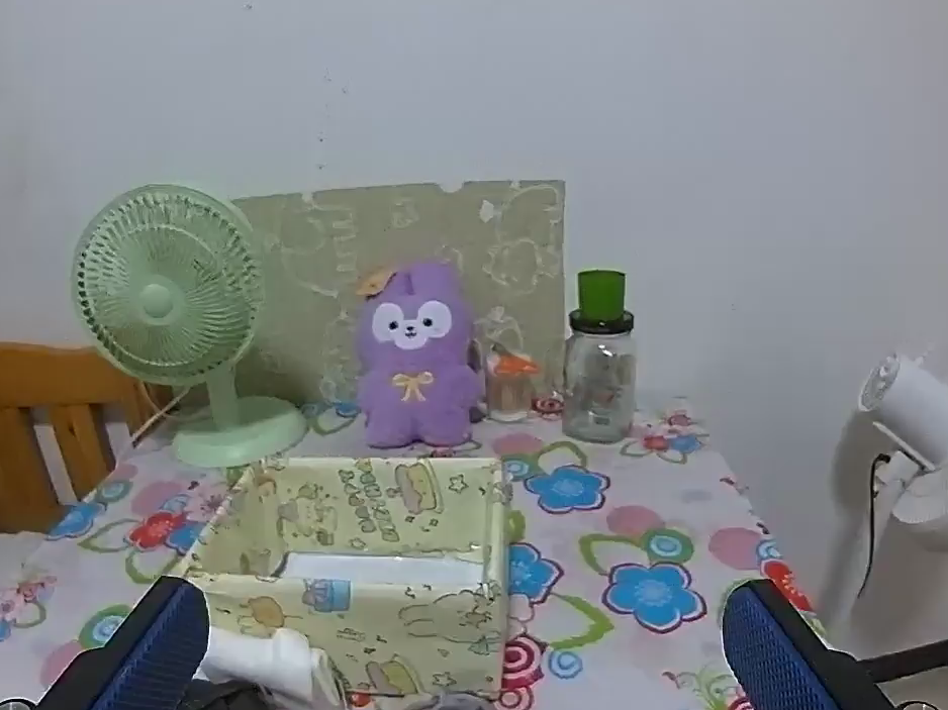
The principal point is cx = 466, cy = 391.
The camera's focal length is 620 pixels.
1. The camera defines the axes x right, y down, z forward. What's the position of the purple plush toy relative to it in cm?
(-5.5, -9.0, 71.0)
